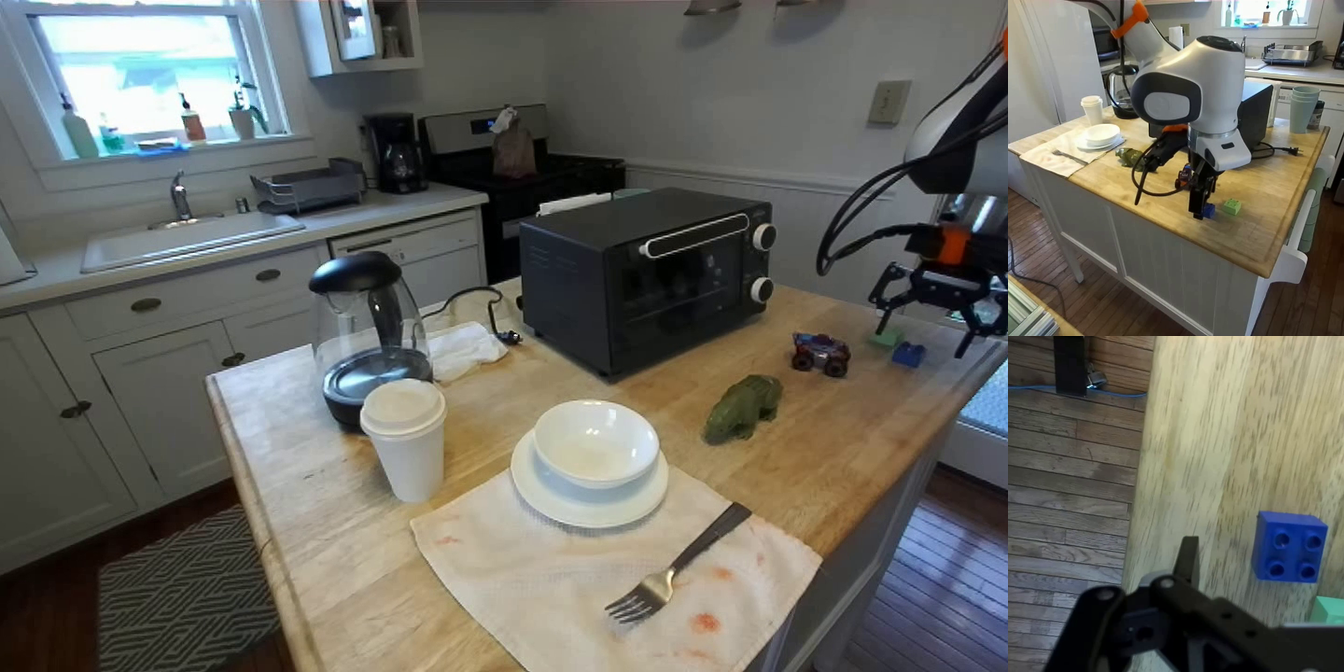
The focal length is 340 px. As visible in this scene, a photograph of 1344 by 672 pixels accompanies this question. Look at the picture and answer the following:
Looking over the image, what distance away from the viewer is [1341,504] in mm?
177

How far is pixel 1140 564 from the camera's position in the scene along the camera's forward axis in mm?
194

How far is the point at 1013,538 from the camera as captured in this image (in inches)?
47.64

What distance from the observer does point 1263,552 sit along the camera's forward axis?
0.548 feet

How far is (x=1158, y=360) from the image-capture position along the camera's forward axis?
0.167 m

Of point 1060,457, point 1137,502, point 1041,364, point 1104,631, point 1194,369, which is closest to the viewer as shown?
point 1104,631

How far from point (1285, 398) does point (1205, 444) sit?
4.6 centimetres

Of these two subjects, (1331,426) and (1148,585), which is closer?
(1148,585)

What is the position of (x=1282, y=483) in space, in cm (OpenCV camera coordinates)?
(5.7, -1.1, 17.6)

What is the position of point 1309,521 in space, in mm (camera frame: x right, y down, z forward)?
(68, 9, 166)

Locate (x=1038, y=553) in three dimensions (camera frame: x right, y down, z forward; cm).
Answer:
(-44.9, 16.5, 122.4)

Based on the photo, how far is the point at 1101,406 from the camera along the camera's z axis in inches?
42.35

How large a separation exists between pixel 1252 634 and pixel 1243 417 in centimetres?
11.7

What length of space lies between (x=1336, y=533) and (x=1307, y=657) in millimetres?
128

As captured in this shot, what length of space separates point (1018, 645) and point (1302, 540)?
1409mm

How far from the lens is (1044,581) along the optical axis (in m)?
1.256

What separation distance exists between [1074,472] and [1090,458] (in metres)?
0.070

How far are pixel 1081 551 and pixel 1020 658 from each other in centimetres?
48.5

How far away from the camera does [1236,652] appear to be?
0.256 ft

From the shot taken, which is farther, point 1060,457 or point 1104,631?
point 1060,457

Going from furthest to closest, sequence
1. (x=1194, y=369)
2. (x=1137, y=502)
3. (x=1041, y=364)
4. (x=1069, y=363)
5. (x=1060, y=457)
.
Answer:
1. (x=1060, y=457)
2. (x=1041, y=364)
3. (x=1069, y=363)
4. (x=1137, y=502)
5. (x=1194, y=369)

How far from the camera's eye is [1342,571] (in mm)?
187

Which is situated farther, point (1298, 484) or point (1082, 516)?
point (1082, 516)
